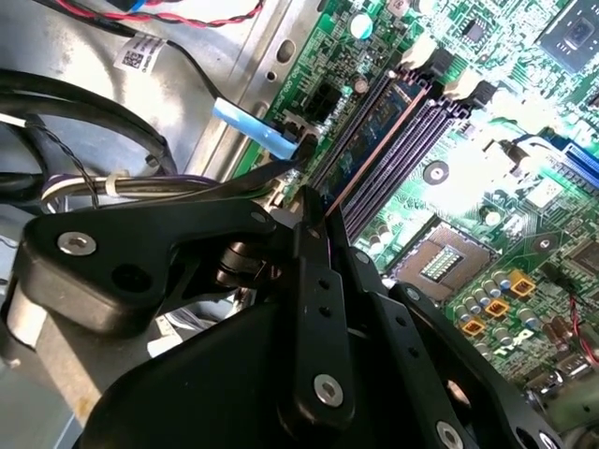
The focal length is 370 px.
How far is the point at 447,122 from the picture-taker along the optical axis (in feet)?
0.503

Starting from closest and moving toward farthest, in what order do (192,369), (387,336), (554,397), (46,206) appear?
(192,369) → (387,336) → (46,206) → (554,397)

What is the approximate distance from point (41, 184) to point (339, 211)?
136 millimetres

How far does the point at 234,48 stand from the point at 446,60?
0.086 metres

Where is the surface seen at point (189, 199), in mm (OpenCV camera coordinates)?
(-34, -8, 116)

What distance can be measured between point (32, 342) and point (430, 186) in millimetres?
160

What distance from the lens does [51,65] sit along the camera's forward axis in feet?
0.521

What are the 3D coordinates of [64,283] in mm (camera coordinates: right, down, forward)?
(-40, 10, 62)

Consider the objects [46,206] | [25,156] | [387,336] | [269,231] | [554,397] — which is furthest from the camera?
[554,397]

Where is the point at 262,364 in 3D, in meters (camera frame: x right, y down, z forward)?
(-0.007, 0.027, 0.072)

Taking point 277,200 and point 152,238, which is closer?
point 152,238

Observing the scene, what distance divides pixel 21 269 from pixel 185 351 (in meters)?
0.032

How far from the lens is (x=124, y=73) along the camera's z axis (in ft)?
0.533

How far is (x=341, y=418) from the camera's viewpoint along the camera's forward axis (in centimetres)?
6.1

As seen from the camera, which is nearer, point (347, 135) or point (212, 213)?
point (212, 213)

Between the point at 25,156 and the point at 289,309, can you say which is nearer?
the point at 289,309

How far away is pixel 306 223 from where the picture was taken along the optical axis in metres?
0.128

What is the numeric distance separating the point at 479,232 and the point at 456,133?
0.057 meters

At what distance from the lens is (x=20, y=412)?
0.165 metres

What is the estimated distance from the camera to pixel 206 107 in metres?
0.170

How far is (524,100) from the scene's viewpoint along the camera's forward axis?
15.4cm

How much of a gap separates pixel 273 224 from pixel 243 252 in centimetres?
1.6

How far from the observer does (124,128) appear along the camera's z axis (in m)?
0.140
